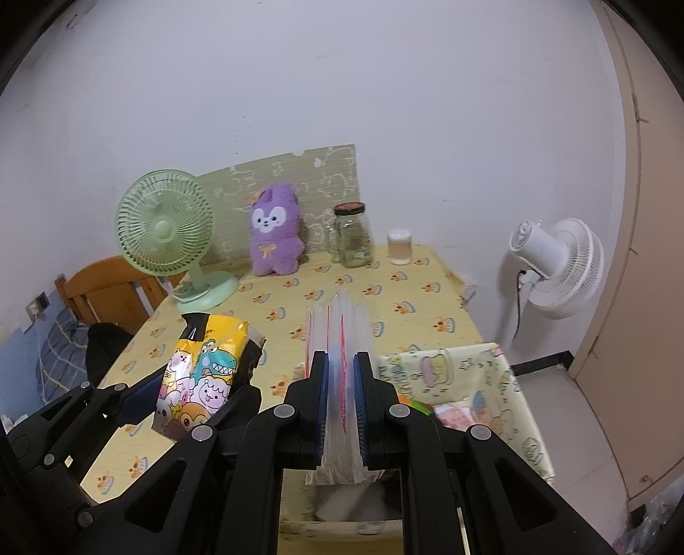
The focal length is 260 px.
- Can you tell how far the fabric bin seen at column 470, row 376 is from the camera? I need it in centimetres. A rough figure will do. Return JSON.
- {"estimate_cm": 23}
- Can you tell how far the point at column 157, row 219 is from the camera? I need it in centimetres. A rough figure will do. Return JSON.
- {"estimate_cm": 38}
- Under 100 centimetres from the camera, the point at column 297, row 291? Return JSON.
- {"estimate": true}
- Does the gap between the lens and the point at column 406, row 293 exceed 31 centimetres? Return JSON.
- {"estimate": true}
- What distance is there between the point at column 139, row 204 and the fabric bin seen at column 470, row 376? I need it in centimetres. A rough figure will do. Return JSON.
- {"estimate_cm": 57}
